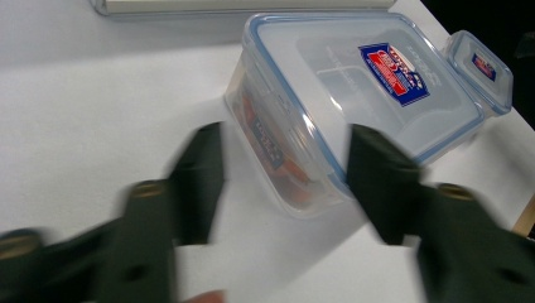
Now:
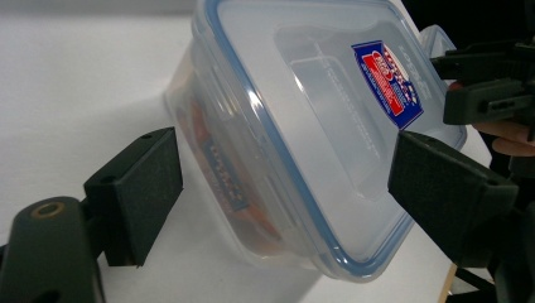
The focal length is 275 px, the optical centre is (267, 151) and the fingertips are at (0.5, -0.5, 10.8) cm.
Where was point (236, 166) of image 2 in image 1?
[274, 131]
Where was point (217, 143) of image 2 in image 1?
[261, 119]
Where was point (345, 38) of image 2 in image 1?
[353, 43]
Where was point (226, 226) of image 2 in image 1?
[270, 187]
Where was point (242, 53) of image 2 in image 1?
[274, 54]
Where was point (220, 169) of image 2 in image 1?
[263, 139]
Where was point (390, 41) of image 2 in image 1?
[398, 42]
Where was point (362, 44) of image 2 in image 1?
[369, 46]
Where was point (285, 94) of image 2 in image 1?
[304, 77]
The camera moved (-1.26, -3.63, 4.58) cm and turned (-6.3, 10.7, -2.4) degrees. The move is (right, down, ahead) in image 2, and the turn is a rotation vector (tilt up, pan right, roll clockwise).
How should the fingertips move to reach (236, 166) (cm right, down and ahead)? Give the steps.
Match in image 1: (274, 131)
Lens distortion: small
Without the rotation = (274, 131) rotated by (6.3, -10.7, 2.4) degrees = (223, 99)
Disparity in y = 99 - 166 = -67 px
Pixels from centre = 99 - 151 = -52 px
Depth = (focal length × move down - pixels from centre × move ahead) / disparity = (275 × (-3.63) - (-52) × 4.58) / (-67) = (-998.25 - (-238.16)) / (-67) = -760.09 / (-67) = 11.3 cm
Right of the camera = (x - centre x) × depth / focal length = (236 - 267) × 11.3 / 275 = -1.3 cm
Down from the camera = (y - centre y) × depth / focal length = (166 - 151) × 11.3 / 275 = 0.6 cm
From the fingertips = (right, down, depth) - fingertips = (-1.3, 0.6, 11.3) - (0.5, -0.5, 10.8) = (-1.8, 1.1, 0.5) cm
Would closing now pinch that exact spot? maybe
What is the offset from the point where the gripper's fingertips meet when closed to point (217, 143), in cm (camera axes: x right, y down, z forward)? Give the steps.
Match in image 1: (261, 119)
Lens distortion: small
Without the rotation = (261, 119) rotated by (6.3, -10.7, 2.4) degrees = (210, 85)
Disparity in y = 85 - 143 = -58 px
Pixels from centre = 85 - 151 = -66 px
Depth = (focal length × move down - pixels from centre × move ahead) / disparity = (275 × (-3.63) - (-66) × 4.58) / (-58) = (-998.25 - (-302.28)) / (-58) = -695.97 / (-58) = 12.0 cm
Right of the camera = (x - centre x) × depth / focal length = (217 - 267) × 12.0 / 275 = -2.2 cm
Down from the camera = (y - centre y) × depth / focal length = (143 - 151) × 12.0 / 275 = -0.3 cm
From the fingertips = (right, down, depth) - fingertips = (-2.2, -0.3, 12.0) - (0.5, -0.5, 10.8) = (-2.7, 0.2, 1.2) cm
Would closing now pinch that exact spot? maybe
